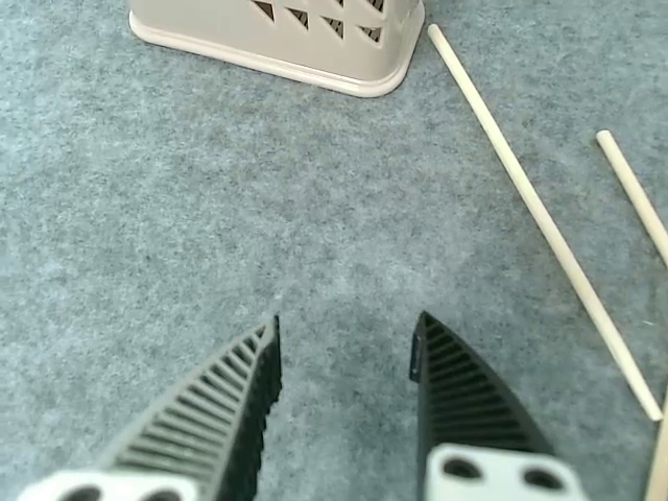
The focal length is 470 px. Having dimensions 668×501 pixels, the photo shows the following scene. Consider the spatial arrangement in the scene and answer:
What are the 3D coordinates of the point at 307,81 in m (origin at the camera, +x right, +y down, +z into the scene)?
(-0.012, -0.083, 0.232)

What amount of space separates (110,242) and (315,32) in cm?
12.8

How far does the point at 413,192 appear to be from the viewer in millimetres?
209

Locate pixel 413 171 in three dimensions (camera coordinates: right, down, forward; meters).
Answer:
(0.037, -0.036, 0.213)

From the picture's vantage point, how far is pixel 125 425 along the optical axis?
0.576 feet

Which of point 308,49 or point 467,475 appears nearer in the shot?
point 467,475

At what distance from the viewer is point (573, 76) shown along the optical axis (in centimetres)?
23.1

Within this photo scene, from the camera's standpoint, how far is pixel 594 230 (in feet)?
0.655

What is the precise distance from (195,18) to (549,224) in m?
0.188

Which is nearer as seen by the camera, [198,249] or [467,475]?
[467,475]

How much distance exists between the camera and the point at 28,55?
245 millimetres

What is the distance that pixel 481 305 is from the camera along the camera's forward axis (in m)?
0.189

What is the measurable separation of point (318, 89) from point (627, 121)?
0.146m

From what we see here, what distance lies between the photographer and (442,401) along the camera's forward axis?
0.096 metres

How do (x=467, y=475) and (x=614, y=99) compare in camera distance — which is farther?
(x=614, y=99)

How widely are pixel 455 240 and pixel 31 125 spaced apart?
0.207 m

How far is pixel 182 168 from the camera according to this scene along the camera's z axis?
0.712ft

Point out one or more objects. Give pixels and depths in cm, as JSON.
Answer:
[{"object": "basket", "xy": [282, 46], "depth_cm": 22.3}, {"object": "chopstick", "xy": [544, 219], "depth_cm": 20.0}]
